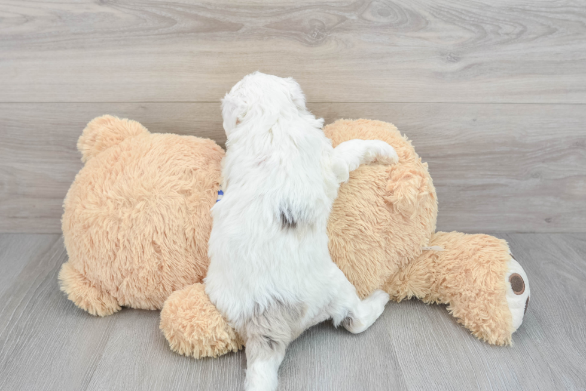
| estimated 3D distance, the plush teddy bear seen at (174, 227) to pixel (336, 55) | 14.1 inches |
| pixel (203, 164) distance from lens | 32.1 inches |
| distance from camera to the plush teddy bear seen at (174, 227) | 30.8 inches |
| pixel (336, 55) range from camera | 34.8 inches |
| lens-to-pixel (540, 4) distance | 34.2 inches |
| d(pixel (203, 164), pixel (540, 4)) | 22.0 inches |
